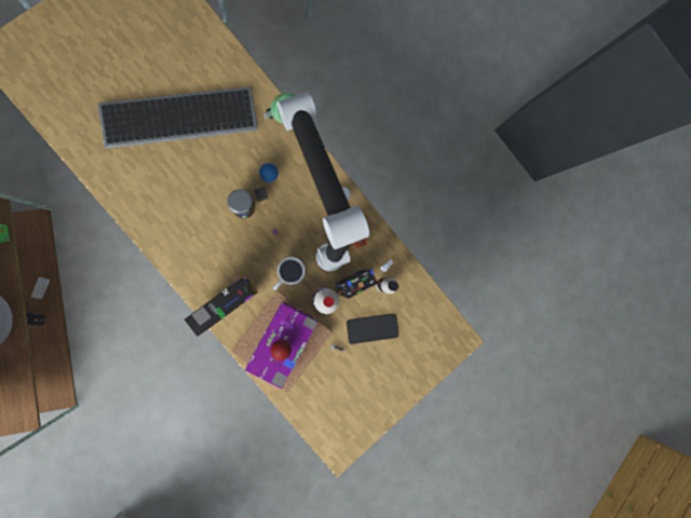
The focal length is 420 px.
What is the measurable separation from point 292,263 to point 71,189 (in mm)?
1219

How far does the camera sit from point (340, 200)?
2.683 ft

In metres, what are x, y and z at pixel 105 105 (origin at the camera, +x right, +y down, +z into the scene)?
(-0.683, -0.438, 1.200)

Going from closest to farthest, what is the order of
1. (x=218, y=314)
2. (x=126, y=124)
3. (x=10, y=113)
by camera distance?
(x=218, y=314)
(x=126, y=124)
(x=10, y=113)

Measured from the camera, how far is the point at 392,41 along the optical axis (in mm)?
2055

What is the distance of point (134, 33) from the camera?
48.58 inches

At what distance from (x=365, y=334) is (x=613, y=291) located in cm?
158.5

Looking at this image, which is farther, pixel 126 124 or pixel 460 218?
pixel 460 218

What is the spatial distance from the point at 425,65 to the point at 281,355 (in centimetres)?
165.1

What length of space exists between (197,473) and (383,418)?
106.5 cm

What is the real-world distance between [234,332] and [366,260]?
0.449 meters

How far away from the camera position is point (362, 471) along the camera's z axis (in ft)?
6.436

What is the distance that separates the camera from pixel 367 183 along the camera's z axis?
2013 mm

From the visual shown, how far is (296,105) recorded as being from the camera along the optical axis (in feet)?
2.973

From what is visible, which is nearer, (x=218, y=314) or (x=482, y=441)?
(x=218, y=314)

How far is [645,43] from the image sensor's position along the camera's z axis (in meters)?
1.249

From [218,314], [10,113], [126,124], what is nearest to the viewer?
[218,314]

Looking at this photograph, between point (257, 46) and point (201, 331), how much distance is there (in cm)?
149.6

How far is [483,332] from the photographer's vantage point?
6.773 feet

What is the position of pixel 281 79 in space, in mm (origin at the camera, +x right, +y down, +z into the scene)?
(-301, -842, 1976)

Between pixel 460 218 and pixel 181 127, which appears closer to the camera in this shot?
pixel 181 127

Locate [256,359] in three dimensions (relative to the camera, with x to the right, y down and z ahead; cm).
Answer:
(-24.0, 27.2, 113.6)

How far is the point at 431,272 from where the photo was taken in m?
2.040
